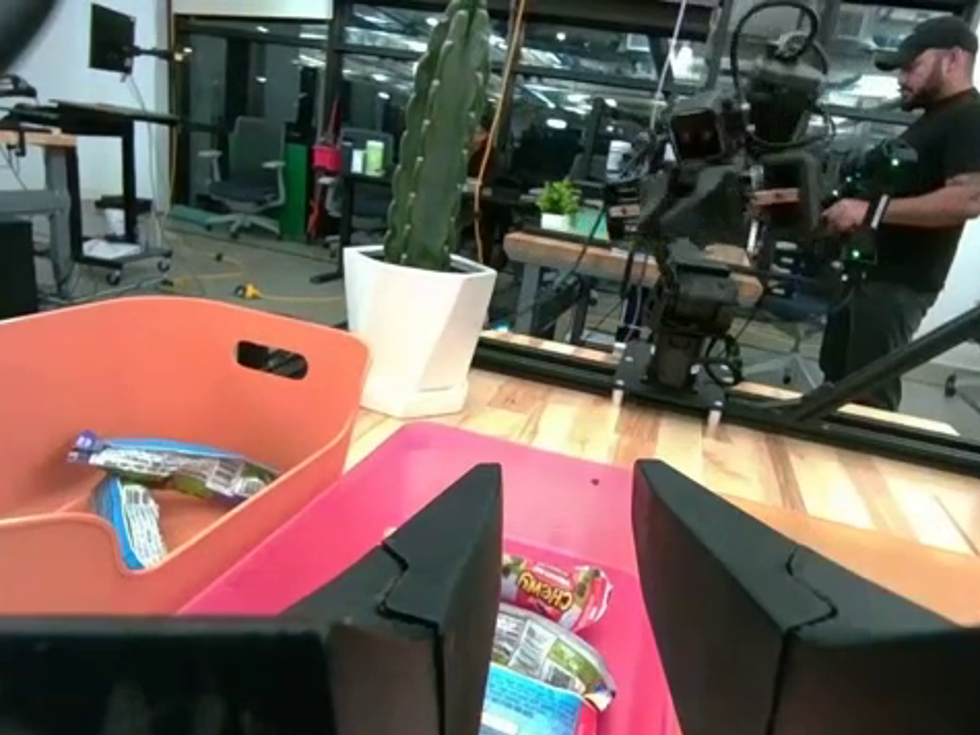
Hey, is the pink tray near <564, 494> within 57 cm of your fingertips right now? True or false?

True

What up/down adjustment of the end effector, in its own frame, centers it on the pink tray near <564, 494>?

17.7 cm down

